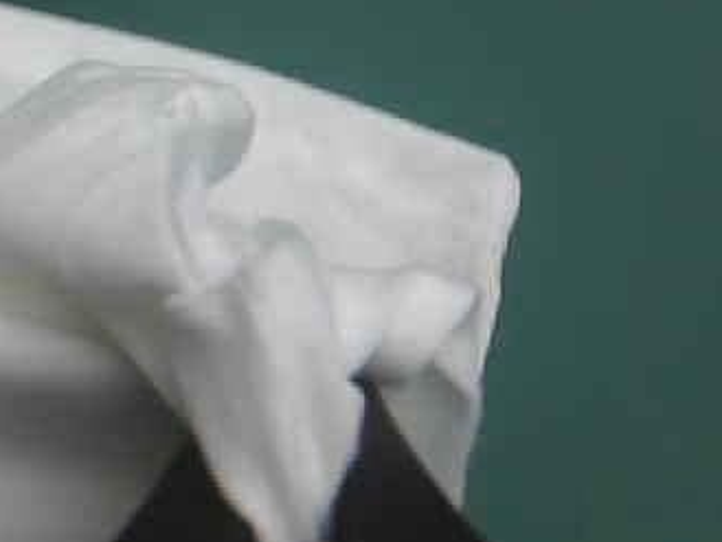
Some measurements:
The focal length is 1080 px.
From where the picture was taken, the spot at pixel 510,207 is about 28.7 centimeters away.
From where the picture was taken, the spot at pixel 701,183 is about 30.5 centimeters away.
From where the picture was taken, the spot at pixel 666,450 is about 28.1 centimeters away.
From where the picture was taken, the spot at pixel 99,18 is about 28.2 centimeters away.
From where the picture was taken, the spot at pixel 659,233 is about 29.8 centimeters away.
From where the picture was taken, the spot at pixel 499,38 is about 30.5 centimeters away.
